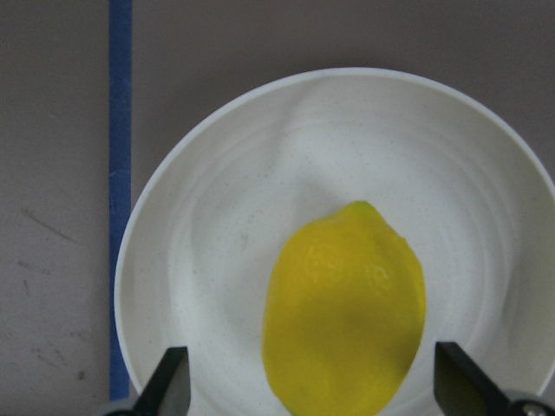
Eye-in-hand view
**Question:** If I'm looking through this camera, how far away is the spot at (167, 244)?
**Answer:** Depth: 18.1 centimetres.

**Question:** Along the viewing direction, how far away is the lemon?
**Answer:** It's about 13.6 centimetres away.

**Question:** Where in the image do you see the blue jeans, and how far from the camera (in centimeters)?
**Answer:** This photo doesn't show any blue jeans.

